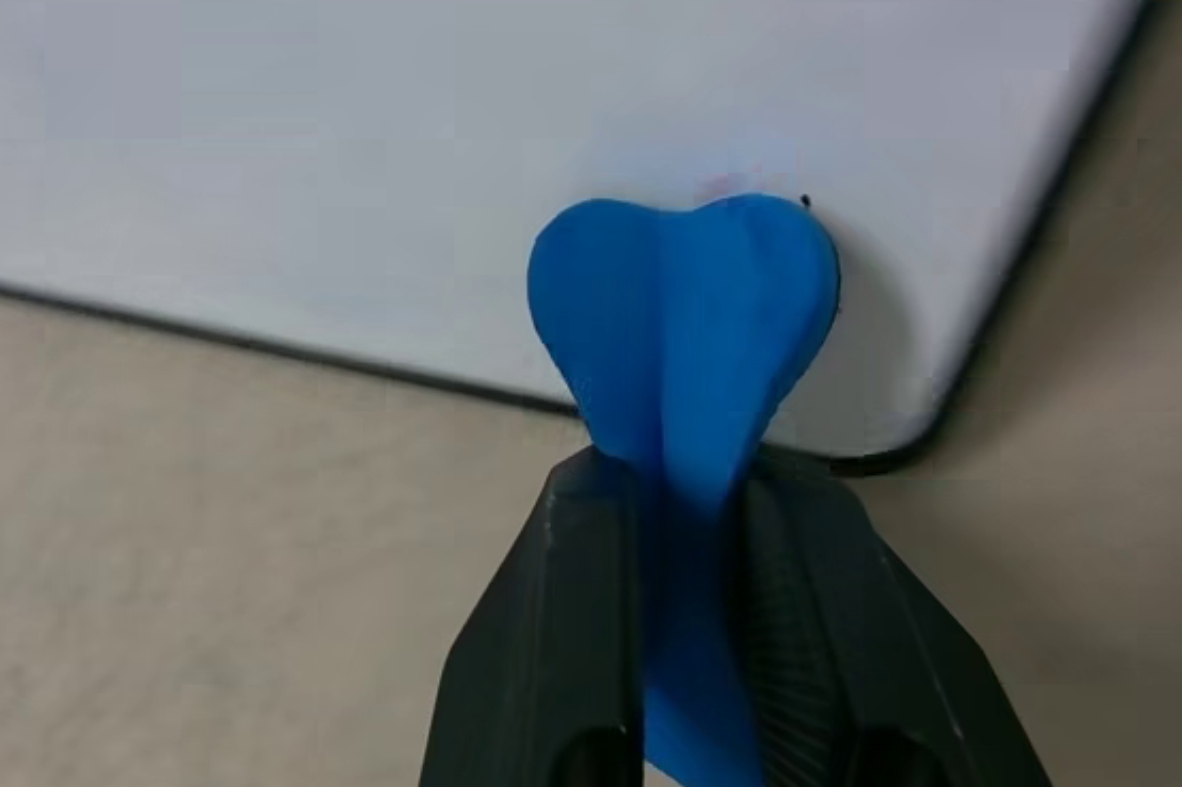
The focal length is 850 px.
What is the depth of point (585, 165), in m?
0.100
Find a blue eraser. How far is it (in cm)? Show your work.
Pixel: (681, 325)
Endpoints: (683, 212), (683, 785)
Size in pixels = 785 - 212 = 573 px
Actual size ~ 6.4 cm
Depth = focal length * actual size / size in pixels = 850 * 6.4 / 573 = 9.5 cm
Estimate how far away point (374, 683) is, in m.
0.129
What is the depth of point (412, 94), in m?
0.099
